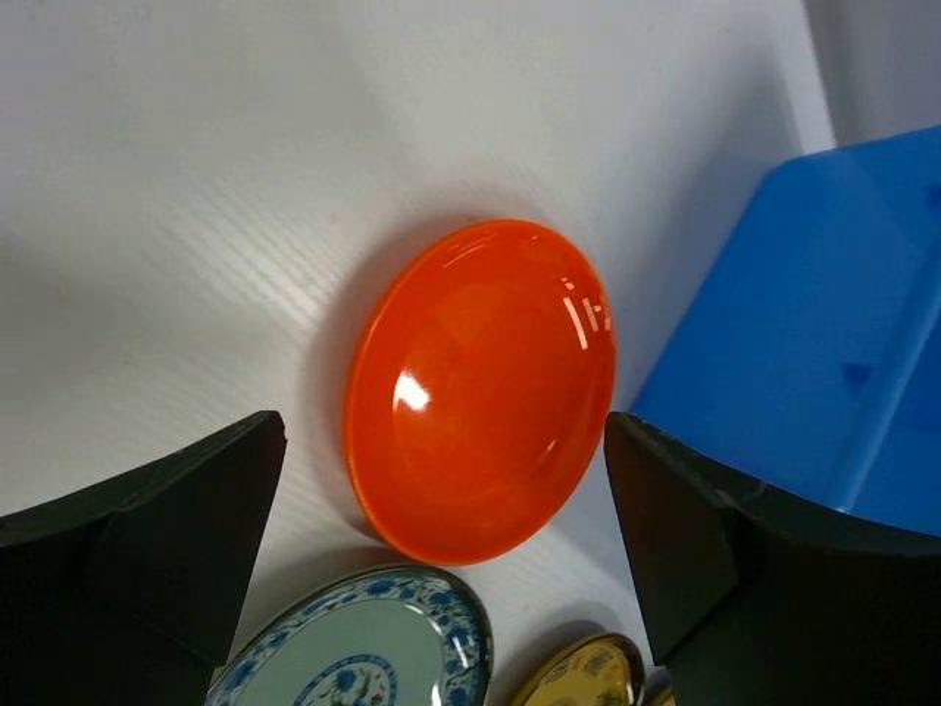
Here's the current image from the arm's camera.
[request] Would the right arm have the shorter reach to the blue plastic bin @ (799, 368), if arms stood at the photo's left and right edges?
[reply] yes
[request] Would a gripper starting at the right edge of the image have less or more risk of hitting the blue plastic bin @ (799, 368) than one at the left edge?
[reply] more
